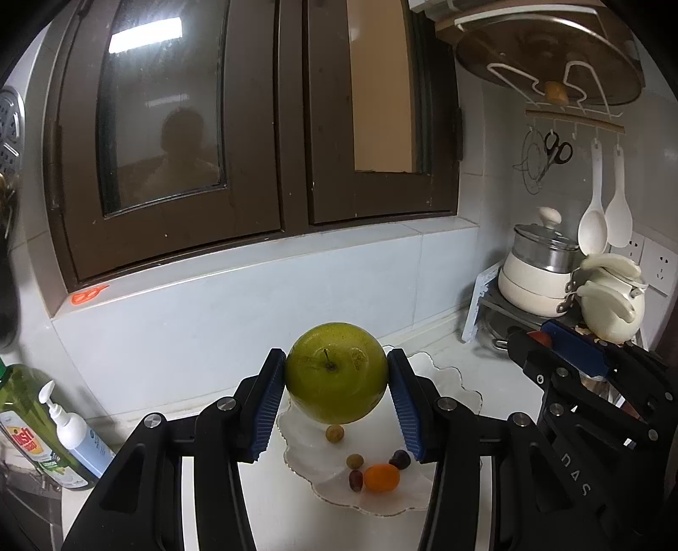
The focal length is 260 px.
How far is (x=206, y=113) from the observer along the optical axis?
26.3 centimetres

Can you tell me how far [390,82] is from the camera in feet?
1.185

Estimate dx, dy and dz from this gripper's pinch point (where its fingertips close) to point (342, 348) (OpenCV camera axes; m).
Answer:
(0.003, -0.010, -0.026)

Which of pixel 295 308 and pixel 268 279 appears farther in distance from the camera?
pixel 295 308

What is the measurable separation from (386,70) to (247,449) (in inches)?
21.24

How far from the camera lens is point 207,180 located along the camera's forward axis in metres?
0.305

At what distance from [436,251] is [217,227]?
0.372 meters

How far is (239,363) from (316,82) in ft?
1.425

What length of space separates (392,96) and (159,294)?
49.0 cm

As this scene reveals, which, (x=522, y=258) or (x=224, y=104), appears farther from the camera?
(x=522, y=258)

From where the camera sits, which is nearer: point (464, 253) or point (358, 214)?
point (358, 214)

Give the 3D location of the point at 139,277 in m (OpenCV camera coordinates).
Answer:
(-0.261, -0.014, 0.274)

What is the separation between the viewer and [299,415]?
0.339 metres

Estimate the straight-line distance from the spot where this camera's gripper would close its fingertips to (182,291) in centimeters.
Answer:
23.6

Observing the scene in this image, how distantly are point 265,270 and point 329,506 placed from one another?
1.042 ft

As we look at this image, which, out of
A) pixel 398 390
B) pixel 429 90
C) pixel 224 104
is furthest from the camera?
pixel 429 90

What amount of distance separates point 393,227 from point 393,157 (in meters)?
0.135

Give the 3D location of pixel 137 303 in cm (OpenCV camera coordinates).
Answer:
(-24.1, 1.8, 24.9)

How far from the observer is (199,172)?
0.966 ft

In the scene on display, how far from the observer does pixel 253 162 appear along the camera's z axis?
0.318m

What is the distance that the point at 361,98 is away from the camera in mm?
351

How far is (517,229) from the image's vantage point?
39.4 cm

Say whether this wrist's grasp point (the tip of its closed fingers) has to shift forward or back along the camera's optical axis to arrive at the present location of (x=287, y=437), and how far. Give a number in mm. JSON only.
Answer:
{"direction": "forward", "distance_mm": 161}

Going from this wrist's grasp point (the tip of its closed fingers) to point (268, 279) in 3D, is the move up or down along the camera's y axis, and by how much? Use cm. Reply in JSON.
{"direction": "up", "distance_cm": 4.5}

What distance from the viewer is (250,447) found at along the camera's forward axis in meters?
0.063

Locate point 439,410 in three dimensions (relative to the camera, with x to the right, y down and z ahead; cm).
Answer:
(3.3, 4.0, 7.3)

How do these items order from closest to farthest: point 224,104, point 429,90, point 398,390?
point 398,390 → point 224,104 → point 429,90
